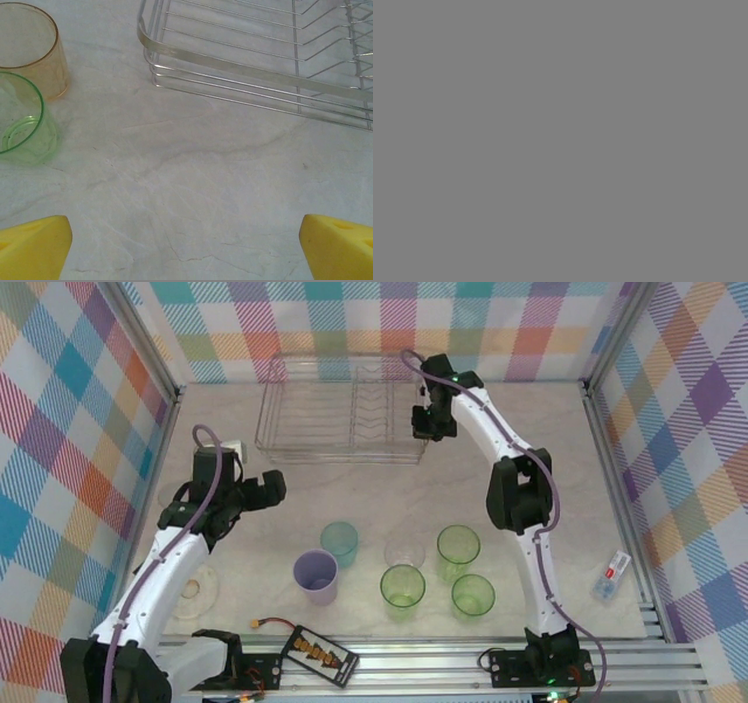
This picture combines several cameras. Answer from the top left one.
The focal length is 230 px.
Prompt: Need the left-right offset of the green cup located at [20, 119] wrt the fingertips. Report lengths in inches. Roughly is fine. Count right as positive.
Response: -7

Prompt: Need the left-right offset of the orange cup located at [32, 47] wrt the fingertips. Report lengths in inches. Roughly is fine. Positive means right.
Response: -6

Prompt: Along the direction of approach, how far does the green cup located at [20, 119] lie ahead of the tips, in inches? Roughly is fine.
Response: 6

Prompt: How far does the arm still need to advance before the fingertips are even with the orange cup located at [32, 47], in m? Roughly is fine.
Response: 0.19

